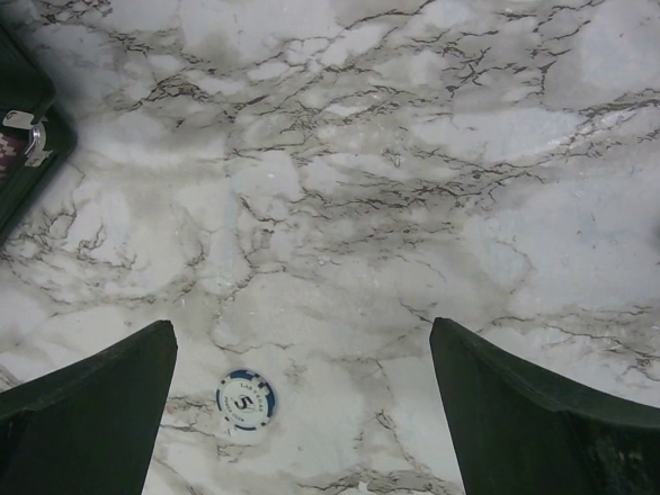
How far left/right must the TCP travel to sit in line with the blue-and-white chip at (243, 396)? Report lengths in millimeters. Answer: Roughly 43 millimeters left for the blue-and-white chip at (243, 396).
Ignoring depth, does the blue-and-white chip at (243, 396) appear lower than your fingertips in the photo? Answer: Yes.
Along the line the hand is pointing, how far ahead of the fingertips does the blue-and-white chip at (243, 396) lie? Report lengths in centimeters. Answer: 4.1 centimeters in the pointing direction.
